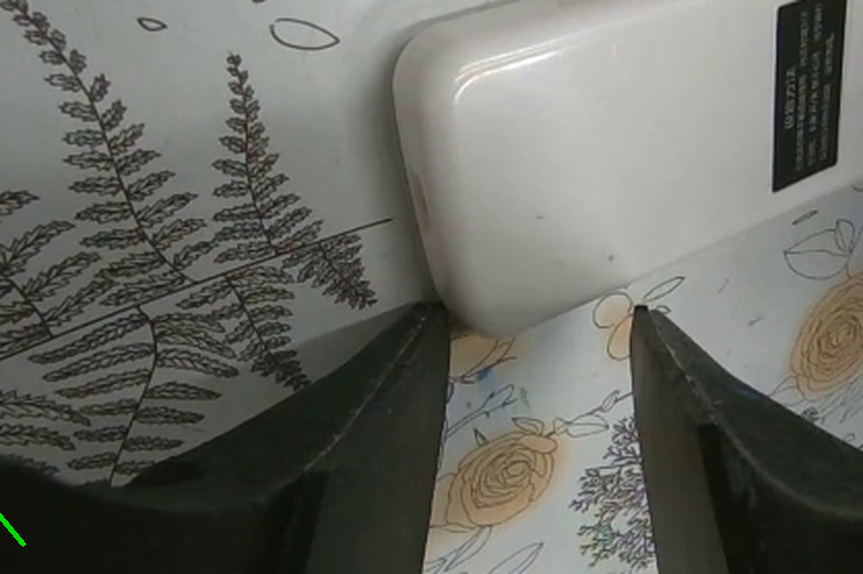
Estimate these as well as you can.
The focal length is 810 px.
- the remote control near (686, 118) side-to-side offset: Right by 25 millimetres
